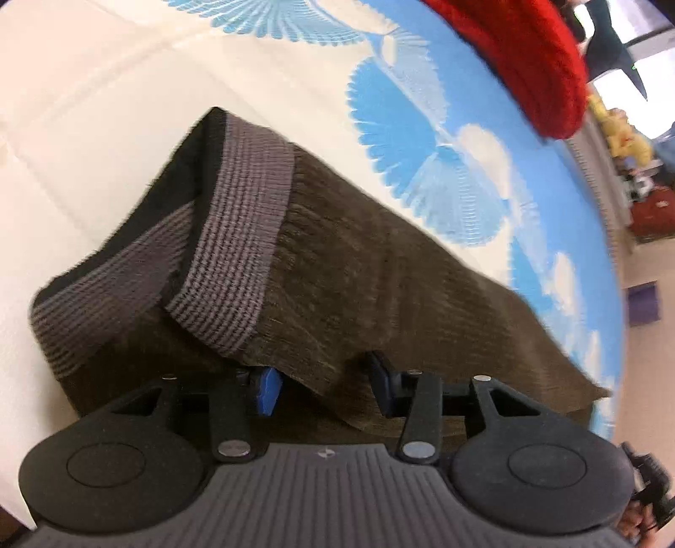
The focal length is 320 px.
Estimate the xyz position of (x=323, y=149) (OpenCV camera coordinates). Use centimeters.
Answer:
(-0.7, -10.6, 23.8)

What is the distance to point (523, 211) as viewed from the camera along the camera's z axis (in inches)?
17.28

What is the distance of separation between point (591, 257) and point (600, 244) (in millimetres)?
266

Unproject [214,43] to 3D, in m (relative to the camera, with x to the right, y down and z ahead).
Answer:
(-0.100, -0.205, 0.199)

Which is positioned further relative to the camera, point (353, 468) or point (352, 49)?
point (352, 49)

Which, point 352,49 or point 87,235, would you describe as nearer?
point 87,235

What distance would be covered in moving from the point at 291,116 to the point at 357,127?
6.7cm

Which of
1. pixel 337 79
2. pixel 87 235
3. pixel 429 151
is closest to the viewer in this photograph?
pixel 87 235

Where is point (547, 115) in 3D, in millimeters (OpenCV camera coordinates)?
(526, -408, 556)

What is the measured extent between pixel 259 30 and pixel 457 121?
289mm

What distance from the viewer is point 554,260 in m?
0.487

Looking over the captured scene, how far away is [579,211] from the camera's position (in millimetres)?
713

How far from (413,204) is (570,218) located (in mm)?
641

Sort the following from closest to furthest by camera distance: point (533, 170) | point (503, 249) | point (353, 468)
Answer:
point (353, 468) → point (503, 249) → point (533, 170)

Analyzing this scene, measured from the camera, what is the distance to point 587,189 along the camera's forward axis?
2.870 feet

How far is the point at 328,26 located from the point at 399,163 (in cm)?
19.5

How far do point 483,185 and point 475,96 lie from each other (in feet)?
0.708

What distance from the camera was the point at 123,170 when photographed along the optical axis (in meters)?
0.154

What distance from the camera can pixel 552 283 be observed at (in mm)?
459

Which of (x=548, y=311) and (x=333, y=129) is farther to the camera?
(x=548, y=311)

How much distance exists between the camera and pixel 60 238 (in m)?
0.128

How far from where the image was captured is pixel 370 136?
27.1 centimetres

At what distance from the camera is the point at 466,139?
376mm
